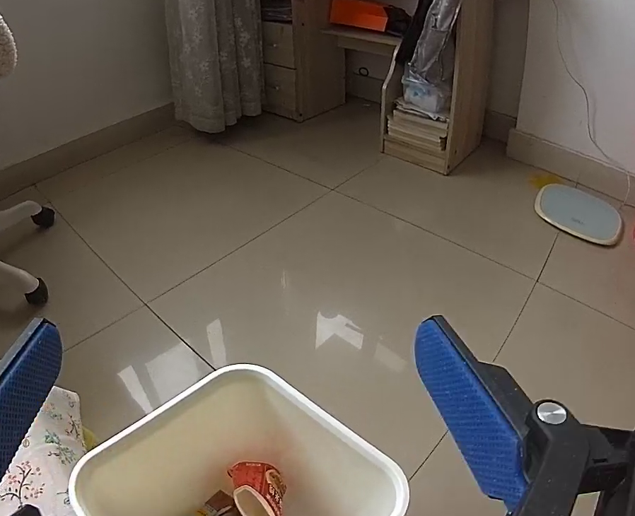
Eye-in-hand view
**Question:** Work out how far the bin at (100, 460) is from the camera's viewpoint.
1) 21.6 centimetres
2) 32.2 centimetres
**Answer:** 2

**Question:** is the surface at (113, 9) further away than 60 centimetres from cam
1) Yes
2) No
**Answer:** 1

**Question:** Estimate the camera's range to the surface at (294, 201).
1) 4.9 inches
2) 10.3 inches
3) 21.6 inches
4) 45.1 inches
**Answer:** 4

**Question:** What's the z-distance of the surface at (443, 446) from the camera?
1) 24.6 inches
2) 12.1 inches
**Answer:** 1

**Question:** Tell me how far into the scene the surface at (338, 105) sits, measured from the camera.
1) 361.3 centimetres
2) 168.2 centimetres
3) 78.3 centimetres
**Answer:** 2

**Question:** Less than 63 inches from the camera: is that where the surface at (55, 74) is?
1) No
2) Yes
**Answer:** 2

